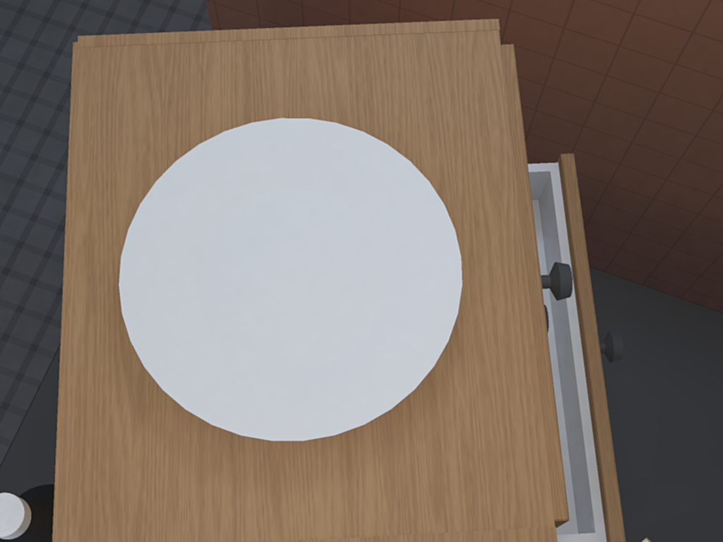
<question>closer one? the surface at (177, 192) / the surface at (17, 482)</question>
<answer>the surface at (177, 192)</answer>
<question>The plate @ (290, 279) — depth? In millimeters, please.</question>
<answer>704mm</answer>
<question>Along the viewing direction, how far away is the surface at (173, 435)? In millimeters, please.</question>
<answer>673mm</answer>
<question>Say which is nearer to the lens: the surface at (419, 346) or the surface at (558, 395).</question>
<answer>the surface at (419, 346)</answer>
